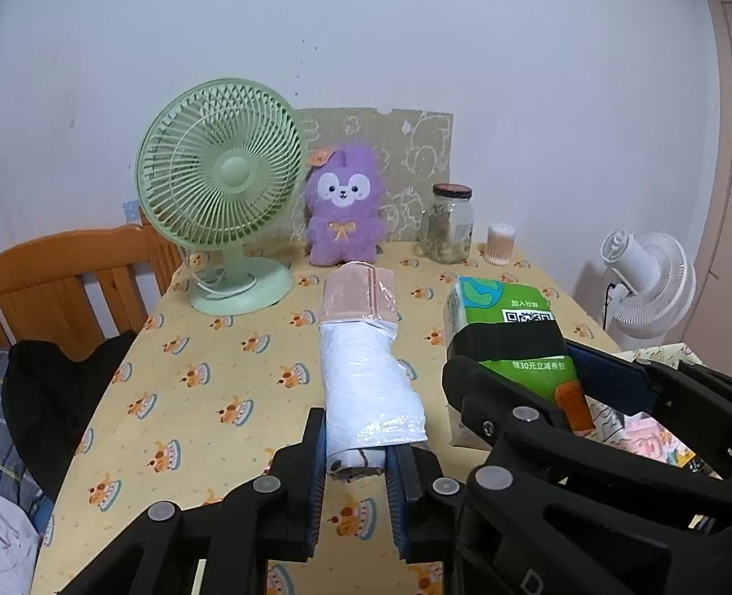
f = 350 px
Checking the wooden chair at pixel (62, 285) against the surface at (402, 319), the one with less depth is the surface at (402, 319).
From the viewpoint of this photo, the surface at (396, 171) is 0.656 m away.
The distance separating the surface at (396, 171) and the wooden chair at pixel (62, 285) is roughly 0.821 m.
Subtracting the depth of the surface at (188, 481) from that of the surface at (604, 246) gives 0.450 m.
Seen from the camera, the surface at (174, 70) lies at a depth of 0.476 m.
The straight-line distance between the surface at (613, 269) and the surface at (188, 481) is 0.885 m.
